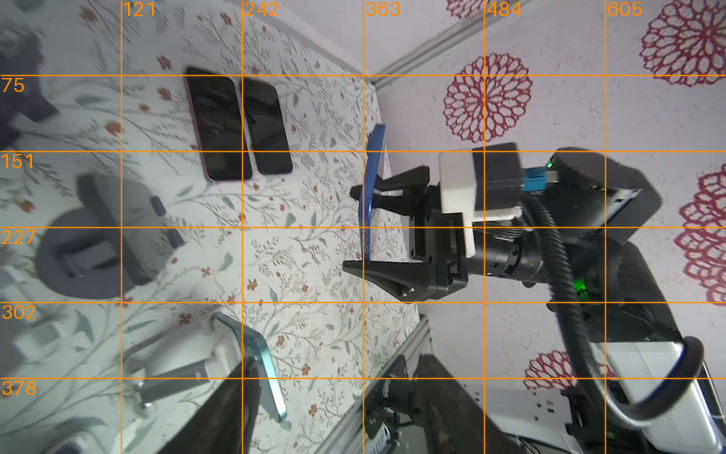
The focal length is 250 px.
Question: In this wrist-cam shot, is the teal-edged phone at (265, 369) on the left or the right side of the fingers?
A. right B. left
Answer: B

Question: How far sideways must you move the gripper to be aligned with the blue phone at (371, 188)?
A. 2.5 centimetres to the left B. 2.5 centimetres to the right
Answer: B

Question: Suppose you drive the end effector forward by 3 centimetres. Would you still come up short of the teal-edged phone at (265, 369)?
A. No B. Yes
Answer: B

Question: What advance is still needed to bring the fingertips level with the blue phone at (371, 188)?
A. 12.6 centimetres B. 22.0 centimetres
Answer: A

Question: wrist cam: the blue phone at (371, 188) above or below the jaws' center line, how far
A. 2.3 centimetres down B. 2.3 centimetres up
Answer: B

